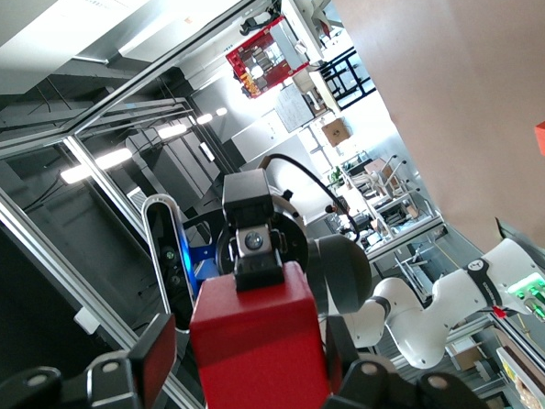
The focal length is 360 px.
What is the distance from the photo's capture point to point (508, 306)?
0.876m

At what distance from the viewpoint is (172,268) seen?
34.6cm

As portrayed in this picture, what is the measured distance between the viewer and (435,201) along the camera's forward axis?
142.5cm

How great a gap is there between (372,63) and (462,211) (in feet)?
1.941

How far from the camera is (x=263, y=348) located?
6.24 inches

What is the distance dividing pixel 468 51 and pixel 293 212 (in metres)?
0.558

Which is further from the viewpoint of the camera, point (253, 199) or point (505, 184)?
point (505, 184)

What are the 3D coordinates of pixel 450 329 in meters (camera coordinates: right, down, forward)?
(0.440, 0.310, 0.871)

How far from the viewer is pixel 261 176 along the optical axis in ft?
0.787

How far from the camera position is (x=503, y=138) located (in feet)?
2.244

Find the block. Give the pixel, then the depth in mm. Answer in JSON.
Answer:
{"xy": [260, 352], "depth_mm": 159}

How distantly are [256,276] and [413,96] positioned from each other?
1.011m

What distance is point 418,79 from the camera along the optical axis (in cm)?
91.5

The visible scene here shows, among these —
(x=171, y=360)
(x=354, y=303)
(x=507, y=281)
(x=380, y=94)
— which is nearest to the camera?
(x=171, y=360)

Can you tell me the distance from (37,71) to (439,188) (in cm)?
344.6

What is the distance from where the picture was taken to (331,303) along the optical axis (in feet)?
1.193

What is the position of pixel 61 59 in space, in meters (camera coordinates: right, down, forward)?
(-1.890, -1.306, 3.167)

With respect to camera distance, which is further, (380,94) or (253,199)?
(380,94)
